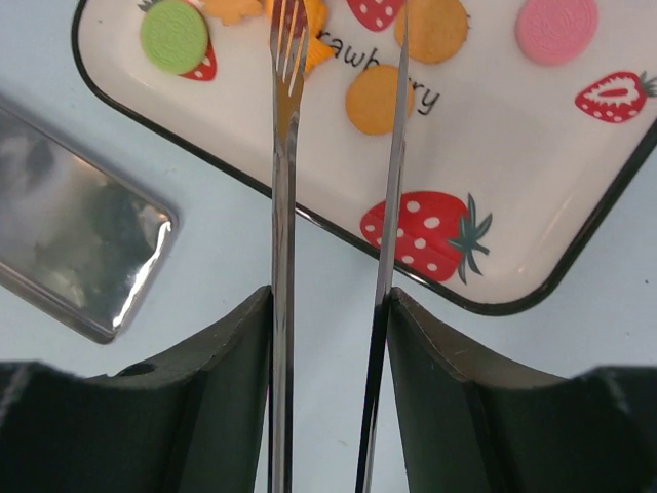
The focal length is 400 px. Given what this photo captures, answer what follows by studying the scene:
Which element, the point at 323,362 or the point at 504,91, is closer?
the point at 504,91

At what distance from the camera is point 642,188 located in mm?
253

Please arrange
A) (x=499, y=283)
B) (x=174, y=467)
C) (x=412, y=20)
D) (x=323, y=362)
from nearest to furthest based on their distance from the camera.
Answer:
(x=174, y=467) < (x=412, y=20) < (x=499, y=283) < (x=323, y=362)

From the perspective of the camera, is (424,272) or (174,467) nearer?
(174,467)

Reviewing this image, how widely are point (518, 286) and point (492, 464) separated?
0.228 meters

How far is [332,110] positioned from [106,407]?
0.798ft

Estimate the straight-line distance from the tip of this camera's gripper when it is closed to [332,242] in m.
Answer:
0.131

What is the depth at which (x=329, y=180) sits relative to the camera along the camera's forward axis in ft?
0.881

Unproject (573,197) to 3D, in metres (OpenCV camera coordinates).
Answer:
(0.153, -0.033, 0.253)

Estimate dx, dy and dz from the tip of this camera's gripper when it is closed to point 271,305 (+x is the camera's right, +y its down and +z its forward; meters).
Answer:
(-0.019, 0.002, -0.016)

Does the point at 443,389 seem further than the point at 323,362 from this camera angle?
No

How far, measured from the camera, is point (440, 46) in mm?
245

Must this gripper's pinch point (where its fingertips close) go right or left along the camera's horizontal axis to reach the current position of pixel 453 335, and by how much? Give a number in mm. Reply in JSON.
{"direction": "right", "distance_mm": 30}

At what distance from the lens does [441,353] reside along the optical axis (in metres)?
0.085

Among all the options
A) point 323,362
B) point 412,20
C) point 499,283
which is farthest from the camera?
point 323,362

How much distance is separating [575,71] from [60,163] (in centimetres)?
35.2

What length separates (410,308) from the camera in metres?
0.118

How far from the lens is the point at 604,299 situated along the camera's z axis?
0.267m

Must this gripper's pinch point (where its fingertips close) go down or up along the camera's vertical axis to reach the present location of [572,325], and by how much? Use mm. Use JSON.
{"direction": "down", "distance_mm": 35}

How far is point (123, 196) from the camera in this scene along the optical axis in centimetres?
28.6

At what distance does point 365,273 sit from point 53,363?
260 millimetres

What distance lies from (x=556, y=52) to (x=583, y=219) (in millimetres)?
103

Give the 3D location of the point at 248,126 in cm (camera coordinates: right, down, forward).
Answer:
(-5.6, -8.2, 26.8)

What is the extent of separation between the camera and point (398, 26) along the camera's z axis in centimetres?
24.7

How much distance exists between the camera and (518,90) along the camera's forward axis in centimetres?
24.8

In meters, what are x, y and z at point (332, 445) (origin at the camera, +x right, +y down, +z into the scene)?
(-0.001, 0.150, 0.305)

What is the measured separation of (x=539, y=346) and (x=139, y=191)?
30.3 cm
